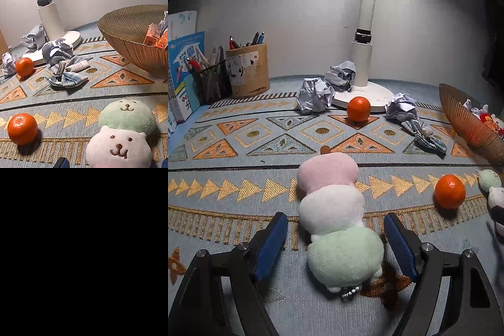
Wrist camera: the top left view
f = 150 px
Which is closer to where the photo was taken from, the spot at (110, 144) or the spot at (131, 94)?

spot at (110, 144)

I want the one farther from the camera, the spot at (30, 130) or the spot at (161, 84).

spot at (161, 84)

Pick the farther one: the spot at (117, 22) or the spot at (86, 138).

spot at (117, 22)

how about the spot at (117, 104), is it farther than 20 centimetres from the camera
(yes/no)

No.

Between the spot at (131, 94) and the spot at (86, 138), how far is it? Give it in cm.

8.1

